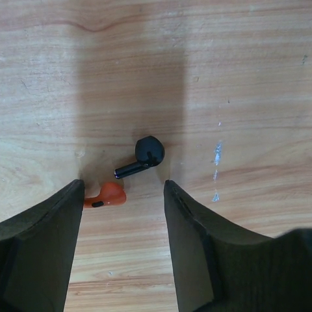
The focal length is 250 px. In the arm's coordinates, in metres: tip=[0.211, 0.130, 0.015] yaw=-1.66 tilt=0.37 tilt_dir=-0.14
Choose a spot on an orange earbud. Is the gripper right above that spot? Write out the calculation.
Orange earbud: pixel (105, 195)
Where the gripper would land: (123, 187)
Offset right in the picture ≈ -0.011 m
Offset up in the picture ≈ -0.003 m
Picture right, in the arm's axes = (cos(yaw), sin(yaw)) = (cos(-1.66), sin(-1.66)) = (-0.089, -0.996)
Picture up, in the arm's axes = (-sin(yaw), cos(yaw)) = (0.996, -0.089)
Move = offset right × picture right + offset up × picture up = -0.011 × (-0.089, -0.996) + (-0.003) × (0.996, -0.089) = (-0.002, 0.011) m
Target = tip + move = (0.211, 0.130) + (-0.002, 0.011) = (0.209, 0.141) m
Distance to move = √((-0.002)² + 0.011²) = 0.011 m
Lined up (within 0.02 m)? 0.011 < 0.02, so yes
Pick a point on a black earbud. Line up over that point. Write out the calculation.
Black earbud: pixel (141, 156)
Where the gripper would land: (123, 187)
Offset right in the picture ≈ 0.010 m
Offset up in the picture ≈ 0.024 m
Picture right, in the arm's axes = (cos(yaw), sin(yaw)) = (cos(-1.66), sin(-1.66)) = (-0.089, -0.996)
Picture up, in the arm's axes = (-sin(yaw), cos(yaw)) = (0.996, -0.089)
Move = offset right × picture right + offset up × picture up = 0.010 × (-0.089, -0.996) + 0.024 × (0.996, -0.089) = (0.023, -0.012) m
Target = tip + move = (0.211, 0.130) + (0.023, -0.012) = (0.234, 0.118) m
Distance to move = √(0.023² + (-0.012)²) = 0.026 m
Lined up before the move (within 0.02 m)? 0.026 ≥ 0.02, so no
